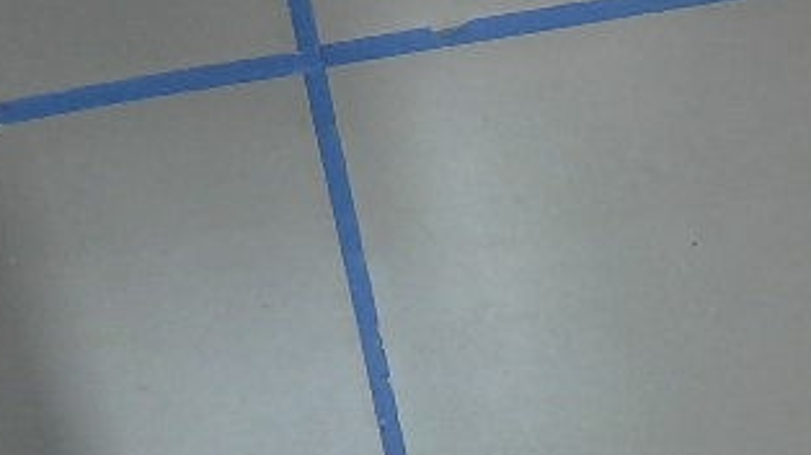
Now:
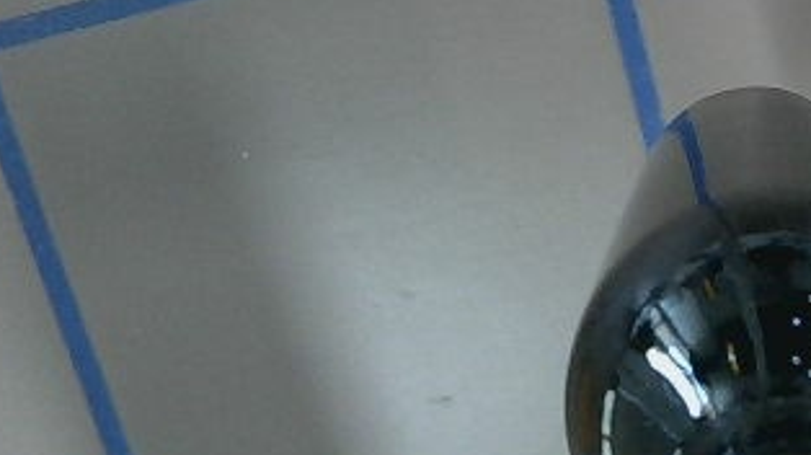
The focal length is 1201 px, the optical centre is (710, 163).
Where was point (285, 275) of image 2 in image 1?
[40, 361]
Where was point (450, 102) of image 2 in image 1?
[185, 229]
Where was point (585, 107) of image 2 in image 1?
[299, 243]
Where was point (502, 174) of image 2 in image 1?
[226, 293]
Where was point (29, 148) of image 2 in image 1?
out of view
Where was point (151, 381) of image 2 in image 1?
out of view
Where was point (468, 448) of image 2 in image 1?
out of view
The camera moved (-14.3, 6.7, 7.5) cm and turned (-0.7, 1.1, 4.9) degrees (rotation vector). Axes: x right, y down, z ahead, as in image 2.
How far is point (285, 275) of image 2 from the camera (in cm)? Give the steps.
Match in image 1: (40, 361)
Lens distortion: small
With the camera's turn undone = (40, 361) rotated by (0.7, -1.1, -4.9) degrees = (30, 406)
Parallax in x = 30 − 285 = -255 px
Pixels from centre = 30 − 710 = -680 px
Depth = (focal length × move right − pixels from centre × move ahead) ÷ parallax = (1201 × (-14.3) − (-680) × 7.5) ÷ (-255) = (-17174.3 − (-5100)) ÷ (-255) = -12074.3 ÷ (-255) = 47.4 cm
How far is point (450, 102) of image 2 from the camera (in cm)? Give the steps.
Match in image 1: (185, 229)
Lens distortion: small
With the camera's turn undone = (185, 229) rotated by (0.7, -1.1, -4.9) degrees = (165, 261)
Parallax in x = 165 − 450 = -285 px
Pixels from centre = 165 − 710 = -545 px
Depth = (focal length × move right − pixels from centre × move ahead) ÷ parallax = (1201 × (-14.3) − (-545) × 7.5) ÷ (-285) = (-17174.3 − (-4087.5)) ÷ (-285) = -13086.8 ÷ (-285) = 45.9 cm
